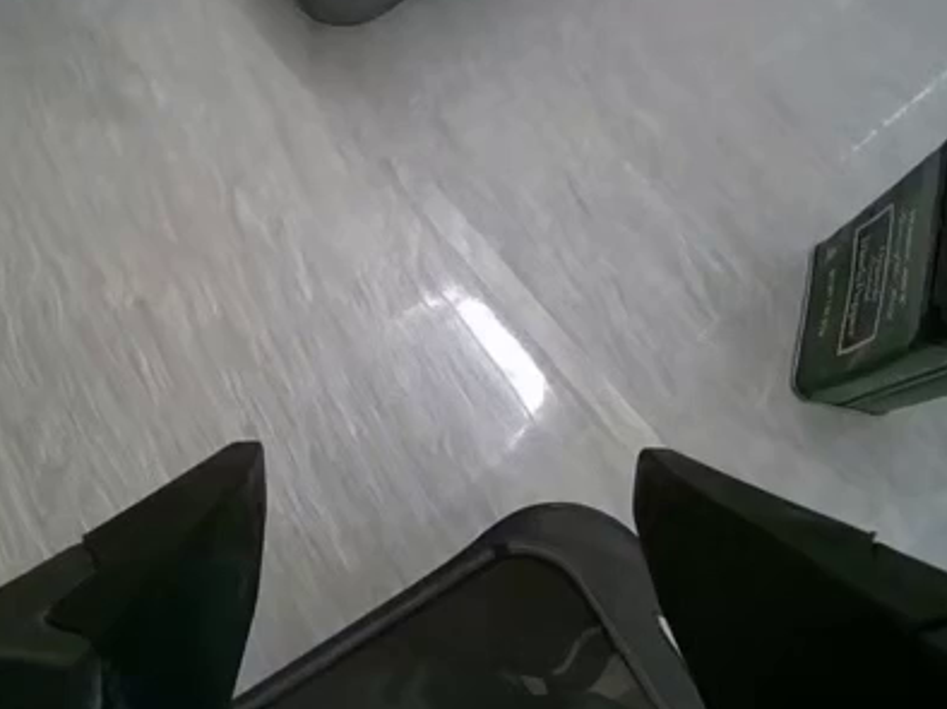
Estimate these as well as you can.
Q: How far past the fingertips, in the pointing direction, is the black tin at x=936, y=267?
A: 9.1 cm.
Q: Could you work out how far sideways the hand needs to shift to line up with the black tin at x=936, y=267?
A: 12.8 cm to the right.
